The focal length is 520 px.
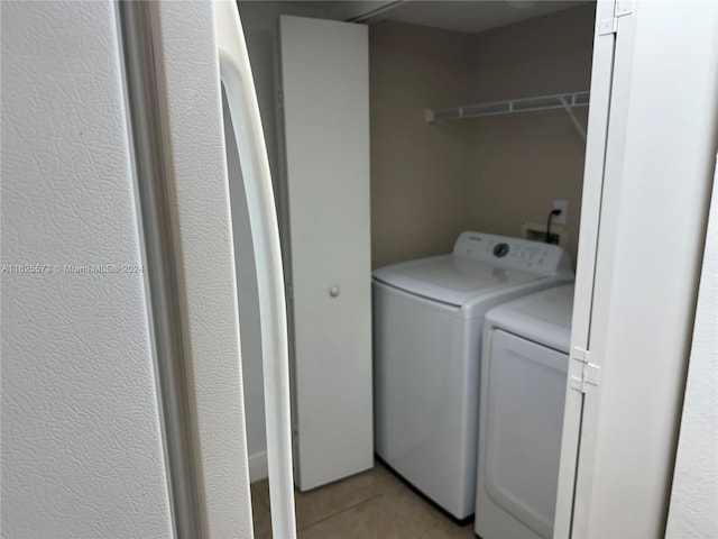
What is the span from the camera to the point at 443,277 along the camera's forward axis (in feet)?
7.43

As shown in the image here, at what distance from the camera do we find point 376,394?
99.8 inches

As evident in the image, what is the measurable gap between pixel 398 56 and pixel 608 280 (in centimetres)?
174

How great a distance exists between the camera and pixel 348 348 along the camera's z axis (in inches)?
90.7

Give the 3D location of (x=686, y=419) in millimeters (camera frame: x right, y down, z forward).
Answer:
(637, 292, 1015)

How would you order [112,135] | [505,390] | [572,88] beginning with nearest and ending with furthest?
[112,135], [505,390], [572,88]

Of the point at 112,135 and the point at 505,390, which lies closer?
the point at 112,135

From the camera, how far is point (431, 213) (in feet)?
9.12

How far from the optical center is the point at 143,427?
1.70ft

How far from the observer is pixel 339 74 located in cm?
207

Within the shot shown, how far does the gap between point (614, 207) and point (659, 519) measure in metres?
0.72

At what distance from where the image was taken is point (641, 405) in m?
1.16

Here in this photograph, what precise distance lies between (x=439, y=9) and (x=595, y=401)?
1.72 meters

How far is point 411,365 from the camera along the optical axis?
226 cm

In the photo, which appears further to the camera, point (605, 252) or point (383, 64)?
point (383, 64)

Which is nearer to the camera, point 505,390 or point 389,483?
point 505,390

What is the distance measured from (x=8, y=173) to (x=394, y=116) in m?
2.28

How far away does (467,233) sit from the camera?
2.72m

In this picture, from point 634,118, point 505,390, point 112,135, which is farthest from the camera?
point 505,390

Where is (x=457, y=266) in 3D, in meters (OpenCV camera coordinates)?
(0.47, -0.01, 2.48)

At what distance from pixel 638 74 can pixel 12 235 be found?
1.12 metres

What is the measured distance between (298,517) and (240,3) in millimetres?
2111

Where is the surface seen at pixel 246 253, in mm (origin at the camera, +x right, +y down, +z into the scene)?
(-479, -69, 2211)
